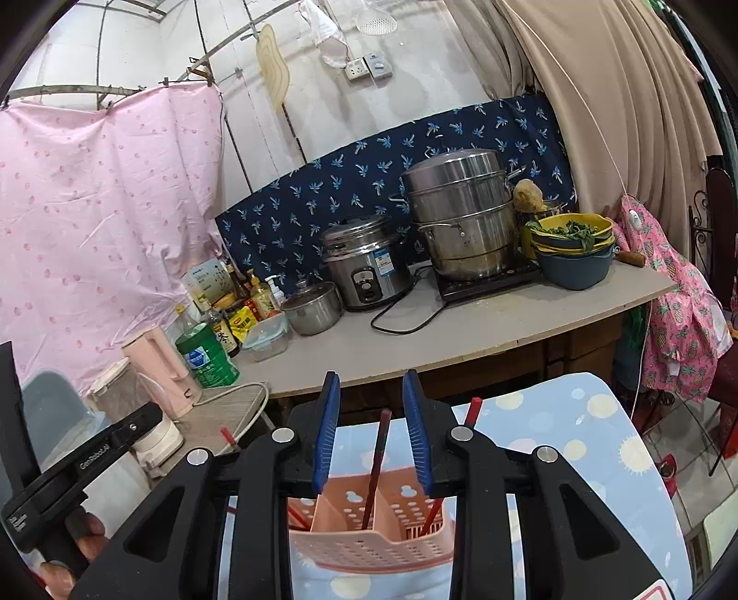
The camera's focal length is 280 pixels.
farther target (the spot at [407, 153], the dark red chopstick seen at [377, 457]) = spot at [407, 153]
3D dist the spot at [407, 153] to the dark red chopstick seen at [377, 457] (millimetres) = 955
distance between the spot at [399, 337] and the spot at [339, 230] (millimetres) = 362
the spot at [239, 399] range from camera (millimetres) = 598
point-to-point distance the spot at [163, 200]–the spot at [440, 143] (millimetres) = 1021
